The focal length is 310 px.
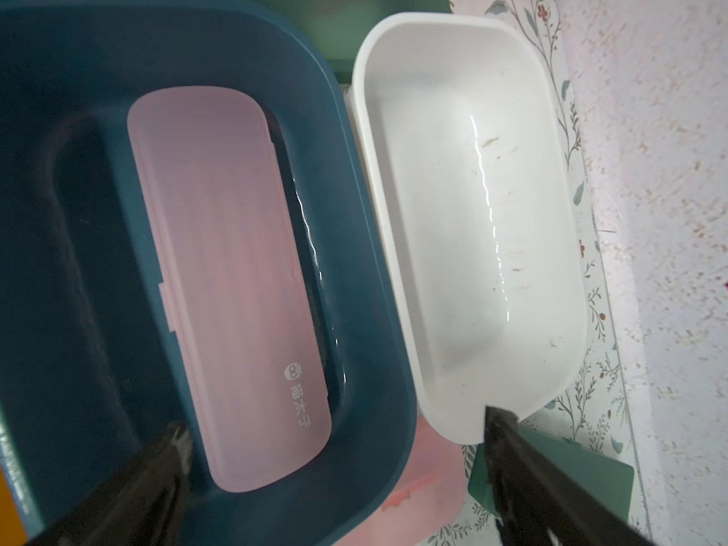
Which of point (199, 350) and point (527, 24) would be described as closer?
point (199, 350)

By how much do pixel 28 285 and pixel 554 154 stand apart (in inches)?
12.93

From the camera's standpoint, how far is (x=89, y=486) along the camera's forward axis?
12.5 cm

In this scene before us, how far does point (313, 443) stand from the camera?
0.189m

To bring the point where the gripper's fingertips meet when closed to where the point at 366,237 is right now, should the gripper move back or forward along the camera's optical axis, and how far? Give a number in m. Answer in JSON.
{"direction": "forward", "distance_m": 0.068}

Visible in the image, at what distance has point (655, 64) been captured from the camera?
1.096 ft

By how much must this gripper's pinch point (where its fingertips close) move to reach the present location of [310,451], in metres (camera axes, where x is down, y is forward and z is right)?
(0.054, 0.092, -0.026)

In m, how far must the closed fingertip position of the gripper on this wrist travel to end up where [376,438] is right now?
0.098

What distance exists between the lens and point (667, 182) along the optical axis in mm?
353

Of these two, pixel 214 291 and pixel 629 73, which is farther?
pixel 629 73

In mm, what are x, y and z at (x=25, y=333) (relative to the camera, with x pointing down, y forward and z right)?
(23, 113, -139)

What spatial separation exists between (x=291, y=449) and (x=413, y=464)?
4.05 inches

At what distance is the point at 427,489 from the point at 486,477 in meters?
0.064

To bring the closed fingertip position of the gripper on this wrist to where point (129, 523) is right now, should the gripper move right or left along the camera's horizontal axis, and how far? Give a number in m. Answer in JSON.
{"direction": "left", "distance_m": 0.046}

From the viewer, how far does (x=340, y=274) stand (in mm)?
195

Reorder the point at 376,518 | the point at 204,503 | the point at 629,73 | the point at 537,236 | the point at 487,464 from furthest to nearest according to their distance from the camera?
the point at 629,73, the point at 537,236, the point at 376,518, the point at 204,503, the point at 487,464

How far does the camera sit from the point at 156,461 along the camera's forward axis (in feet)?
0.245

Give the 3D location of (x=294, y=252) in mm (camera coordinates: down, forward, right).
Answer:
(-12, 187, -44)

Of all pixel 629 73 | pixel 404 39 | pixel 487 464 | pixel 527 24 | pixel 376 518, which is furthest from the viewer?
pixel 629 73

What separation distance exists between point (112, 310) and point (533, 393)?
10.92 inches

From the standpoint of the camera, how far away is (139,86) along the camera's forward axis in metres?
0.151

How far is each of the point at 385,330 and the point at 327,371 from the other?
0.210 feet

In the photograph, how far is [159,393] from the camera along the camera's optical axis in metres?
0.168

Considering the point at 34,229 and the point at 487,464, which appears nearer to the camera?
the point at 487,464

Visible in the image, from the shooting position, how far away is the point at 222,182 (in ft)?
0.553

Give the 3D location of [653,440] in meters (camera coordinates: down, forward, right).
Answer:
(0.200, 0.429, 0.367)

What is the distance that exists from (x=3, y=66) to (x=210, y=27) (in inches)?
3.33
